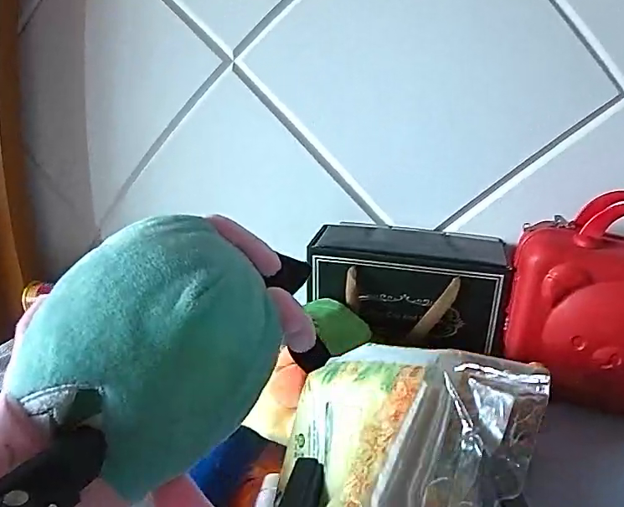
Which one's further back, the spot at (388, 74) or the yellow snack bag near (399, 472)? The spot at (388, 74).
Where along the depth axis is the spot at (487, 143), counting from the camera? 28.2 inches.
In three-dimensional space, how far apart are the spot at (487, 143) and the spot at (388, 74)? 7.0 inches.
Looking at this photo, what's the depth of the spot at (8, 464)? 4.8 inches.
